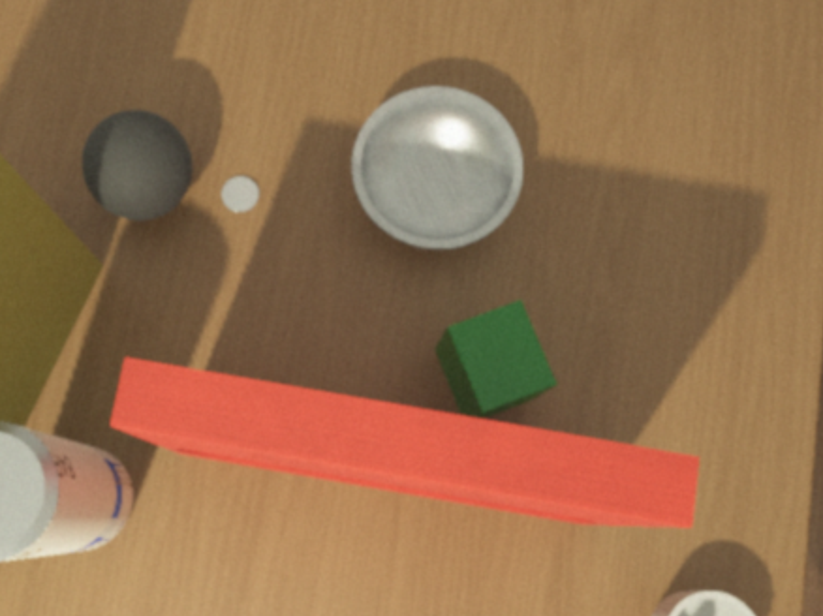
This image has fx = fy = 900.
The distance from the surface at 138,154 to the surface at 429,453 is 0.22 metres.
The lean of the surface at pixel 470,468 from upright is 90°.
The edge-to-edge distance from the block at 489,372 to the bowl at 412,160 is 0.04 metres.
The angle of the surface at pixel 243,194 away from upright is 90°.
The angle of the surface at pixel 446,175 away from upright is 90°.
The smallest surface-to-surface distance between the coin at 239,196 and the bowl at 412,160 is 0.06 metres.
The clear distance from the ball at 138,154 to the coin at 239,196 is 0.02 metres.
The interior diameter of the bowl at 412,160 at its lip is 0.08 metres.
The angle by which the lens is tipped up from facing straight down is 14°.
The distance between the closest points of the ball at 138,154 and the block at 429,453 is 0.10 metres.
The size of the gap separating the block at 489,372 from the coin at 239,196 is 0.13 metres.
